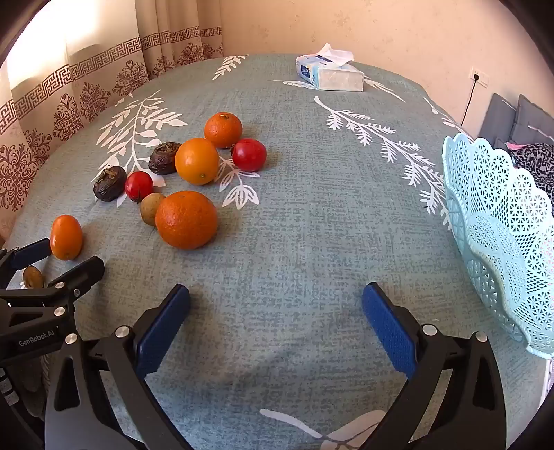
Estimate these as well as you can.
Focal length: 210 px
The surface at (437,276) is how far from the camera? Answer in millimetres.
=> The camera is 112mm from the surface at (437,276).
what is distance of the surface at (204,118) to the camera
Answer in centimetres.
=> It's about 24.9cm away.
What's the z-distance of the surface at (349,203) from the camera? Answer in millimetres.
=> The camera is 153mm from the surface at (349,203).
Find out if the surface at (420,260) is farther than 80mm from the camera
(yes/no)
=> yes
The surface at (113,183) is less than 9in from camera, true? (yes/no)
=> yes
